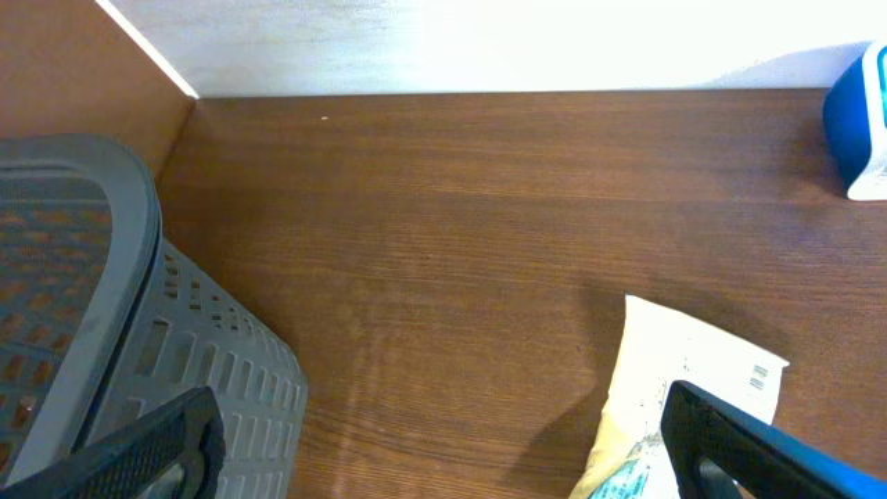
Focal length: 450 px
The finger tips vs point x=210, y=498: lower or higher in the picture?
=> In the picture, the finger tips appear higher than point x=210, y=498.
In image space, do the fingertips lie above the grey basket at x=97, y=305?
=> No.
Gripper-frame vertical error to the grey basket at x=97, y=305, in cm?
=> It's 2.4 cm down in the gripper's frame.
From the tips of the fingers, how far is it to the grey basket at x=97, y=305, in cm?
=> It's 15.8 cm.
